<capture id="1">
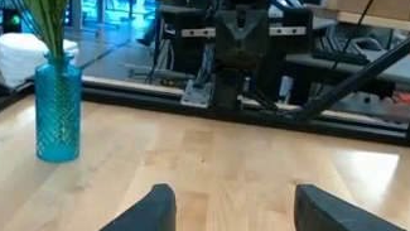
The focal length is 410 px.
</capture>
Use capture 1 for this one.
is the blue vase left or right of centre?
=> left
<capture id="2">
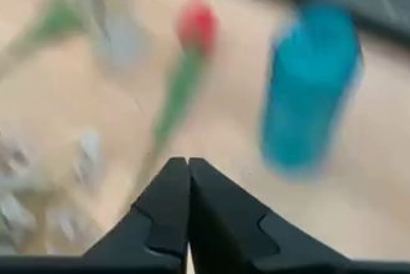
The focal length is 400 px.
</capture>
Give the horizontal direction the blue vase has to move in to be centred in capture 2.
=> left
